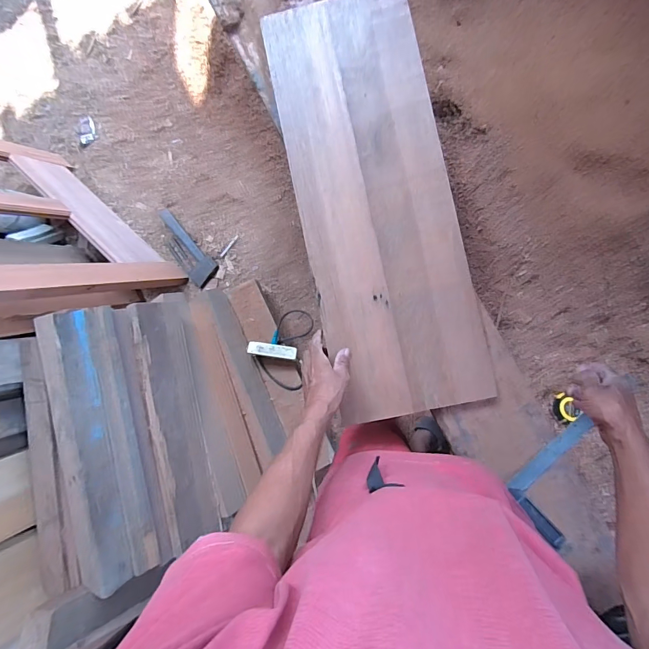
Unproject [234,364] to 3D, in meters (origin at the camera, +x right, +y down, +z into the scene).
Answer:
(-0.281, 0.122, 1.234)

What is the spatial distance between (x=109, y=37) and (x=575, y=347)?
2083 mm

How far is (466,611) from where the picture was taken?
10.82 inches

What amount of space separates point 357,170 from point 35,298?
1.024m

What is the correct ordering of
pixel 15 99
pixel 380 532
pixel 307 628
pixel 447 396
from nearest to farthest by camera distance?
pixel 307 628 < pixel 380 532 < pixel 447 396 < pixel 15 99

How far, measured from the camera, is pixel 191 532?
3.336ft

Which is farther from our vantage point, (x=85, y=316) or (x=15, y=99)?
(x=15, y=99)

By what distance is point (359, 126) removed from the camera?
2.200ft

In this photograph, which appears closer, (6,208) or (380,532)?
(380,532)

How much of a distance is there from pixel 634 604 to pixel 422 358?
393 mm

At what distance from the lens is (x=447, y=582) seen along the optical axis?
0.987 ft

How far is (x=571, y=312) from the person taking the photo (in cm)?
81.7

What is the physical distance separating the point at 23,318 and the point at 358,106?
1048mm

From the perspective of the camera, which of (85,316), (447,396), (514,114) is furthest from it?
(85,316)

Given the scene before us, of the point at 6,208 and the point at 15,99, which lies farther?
the point at 15,99

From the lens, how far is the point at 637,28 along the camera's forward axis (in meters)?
0.632

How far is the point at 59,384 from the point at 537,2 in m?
1.355

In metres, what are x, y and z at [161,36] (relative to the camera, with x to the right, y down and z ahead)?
(-0.644, -1.158, 1.499)

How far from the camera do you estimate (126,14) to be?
1.563m

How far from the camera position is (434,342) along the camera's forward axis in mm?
658

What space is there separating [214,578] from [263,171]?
132.5 centimetres

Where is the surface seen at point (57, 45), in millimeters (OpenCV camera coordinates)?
(-1145, -1210, 1653)

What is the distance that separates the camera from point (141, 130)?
5.138 feet
